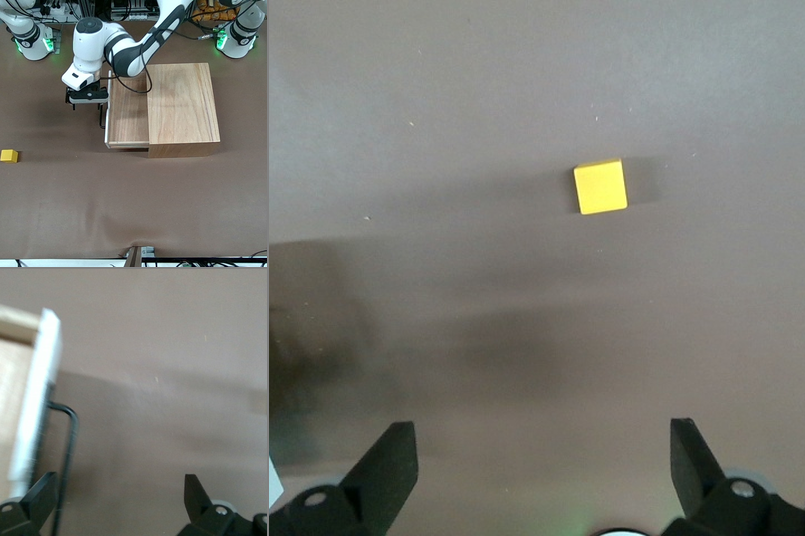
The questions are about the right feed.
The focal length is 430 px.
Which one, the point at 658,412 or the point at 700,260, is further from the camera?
the point at 658,412

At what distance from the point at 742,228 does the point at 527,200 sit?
25.1 cm

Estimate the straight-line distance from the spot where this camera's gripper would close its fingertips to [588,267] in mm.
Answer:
375

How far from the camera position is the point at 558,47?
456mm

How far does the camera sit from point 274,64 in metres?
0.521

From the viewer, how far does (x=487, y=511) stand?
0.690 meters

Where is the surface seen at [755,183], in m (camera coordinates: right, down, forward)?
(0.242, -0.094, 0.460)

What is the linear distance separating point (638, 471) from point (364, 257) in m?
0.483

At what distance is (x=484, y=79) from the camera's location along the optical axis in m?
0.482

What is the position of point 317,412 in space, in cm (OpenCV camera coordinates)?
(-33.4, 22.1, 68.4)

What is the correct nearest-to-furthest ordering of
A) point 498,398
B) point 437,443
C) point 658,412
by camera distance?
point 658,412 < point 498,398 < point 437,443

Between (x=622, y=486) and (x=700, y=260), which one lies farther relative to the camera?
(x=622, y=486)

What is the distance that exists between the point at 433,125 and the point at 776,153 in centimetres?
38.5

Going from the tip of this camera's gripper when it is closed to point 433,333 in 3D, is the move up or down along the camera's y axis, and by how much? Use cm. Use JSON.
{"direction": "down", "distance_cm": 2.8}

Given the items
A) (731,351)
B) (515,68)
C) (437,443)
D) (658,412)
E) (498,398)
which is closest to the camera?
(515,68)

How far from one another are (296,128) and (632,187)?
1.340ft

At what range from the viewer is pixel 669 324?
0.532 meters

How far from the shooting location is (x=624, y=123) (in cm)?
46.8

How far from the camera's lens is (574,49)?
454 millimetres

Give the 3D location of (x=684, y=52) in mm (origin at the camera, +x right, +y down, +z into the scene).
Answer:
(153, -223, 433)

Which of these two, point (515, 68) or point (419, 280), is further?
point (419, 280)

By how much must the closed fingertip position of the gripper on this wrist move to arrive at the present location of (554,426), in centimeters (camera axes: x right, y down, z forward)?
(2.3, 16.6, 44.9)

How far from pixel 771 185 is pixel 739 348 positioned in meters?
0.204

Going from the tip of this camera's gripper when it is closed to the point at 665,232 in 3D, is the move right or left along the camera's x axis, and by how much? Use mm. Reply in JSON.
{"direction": "right", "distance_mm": 149}

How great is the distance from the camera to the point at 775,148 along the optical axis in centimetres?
44.4

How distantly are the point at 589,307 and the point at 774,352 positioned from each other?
23.8 cm

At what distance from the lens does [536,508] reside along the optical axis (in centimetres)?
66.9
